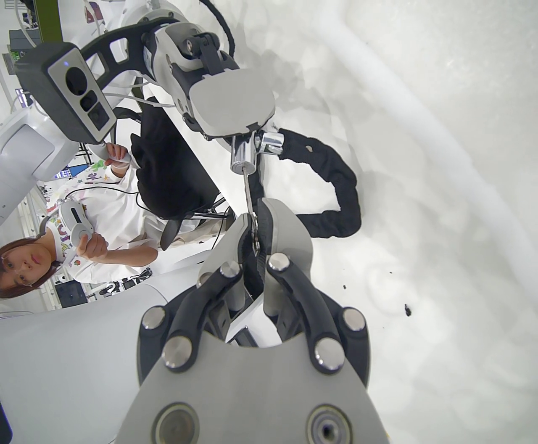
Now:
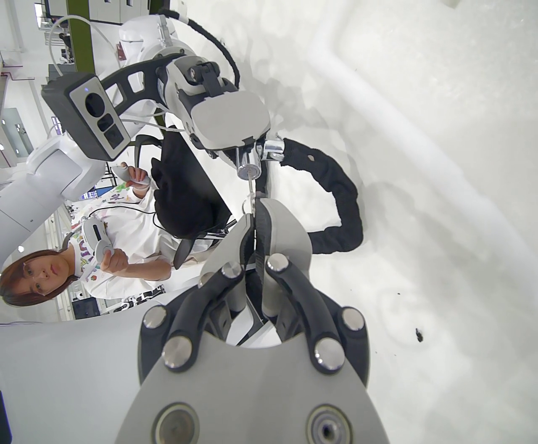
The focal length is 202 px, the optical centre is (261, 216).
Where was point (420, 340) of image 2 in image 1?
[408, 315]
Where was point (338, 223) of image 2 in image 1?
[337, 208]
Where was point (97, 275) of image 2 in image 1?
[80, 260]
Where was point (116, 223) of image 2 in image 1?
[95, 206]
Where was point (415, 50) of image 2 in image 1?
[433, 28]
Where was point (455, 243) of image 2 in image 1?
[451, 227]
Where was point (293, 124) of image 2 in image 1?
[289, 105]
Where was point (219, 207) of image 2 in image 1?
[206, 186]
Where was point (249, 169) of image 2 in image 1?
moved
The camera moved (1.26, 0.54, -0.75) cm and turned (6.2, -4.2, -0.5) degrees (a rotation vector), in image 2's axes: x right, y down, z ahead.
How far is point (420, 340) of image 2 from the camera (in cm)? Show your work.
In image 1: (408, 315)
Lens distortion: too large to triangulate
Estimated depth: about 19.1 cm
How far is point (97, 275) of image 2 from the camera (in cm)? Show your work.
In image 1: (80, 260)
Lens distortion: too large to triangulate
Estimated depth: about 72.2 cm
